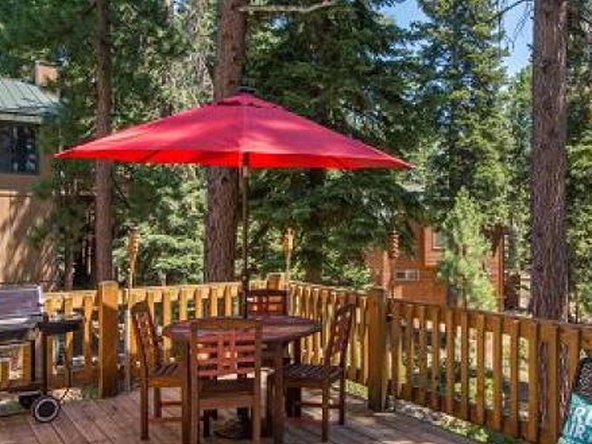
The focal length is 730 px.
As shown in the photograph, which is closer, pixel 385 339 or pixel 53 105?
pixel 385 339

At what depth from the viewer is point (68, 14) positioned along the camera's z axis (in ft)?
42.9

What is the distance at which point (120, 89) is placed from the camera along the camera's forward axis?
1416cm

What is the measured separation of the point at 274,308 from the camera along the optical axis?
6.17 metres

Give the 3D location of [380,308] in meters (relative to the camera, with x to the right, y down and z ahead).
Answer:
(0.68, 0.68, 5.76)

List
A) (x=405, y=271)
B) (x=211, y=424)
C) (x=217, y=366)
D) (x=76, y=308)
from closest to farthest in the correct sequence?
1. (x=217, y=366)
2. (x=211, y=424)
3. (x=76, y=308)
4. (x=405, y=271)

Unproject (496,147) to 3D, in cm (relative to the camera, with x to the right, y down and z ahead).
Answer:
(536, -199, 1904)

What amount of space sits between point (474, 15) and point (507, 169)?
418 cm

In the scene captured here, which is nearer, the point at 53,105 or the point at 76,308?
the point at 76,308

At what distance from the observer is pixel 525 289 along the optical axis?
2500 centimetres

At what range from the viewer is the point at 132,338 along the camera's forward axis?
682 centimetres

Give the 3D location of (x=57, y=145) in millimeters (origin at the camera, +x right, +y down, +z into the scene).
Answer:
(-4400, -1445, 14671)

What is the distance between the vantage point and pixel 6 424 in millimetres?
5869

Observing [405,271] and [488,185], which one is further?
[405,271]

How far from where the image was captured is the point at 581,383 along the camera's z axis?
12.3ft

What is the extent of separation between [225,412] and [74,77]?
10.3 m

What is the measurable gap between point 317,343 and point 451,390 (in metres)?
2.10

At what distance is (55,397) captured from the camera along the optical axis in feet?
20.6

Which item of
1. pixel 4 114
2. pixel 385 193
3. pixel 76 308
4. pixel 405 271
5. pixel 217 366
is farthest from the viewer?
pixel 405 271

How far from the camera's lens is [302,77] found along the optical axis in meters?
10.9

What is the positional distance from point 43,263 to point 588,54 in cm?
1206

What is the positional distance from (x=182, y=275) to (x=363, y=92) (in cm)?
702

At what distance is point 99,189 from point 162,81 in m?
2.40
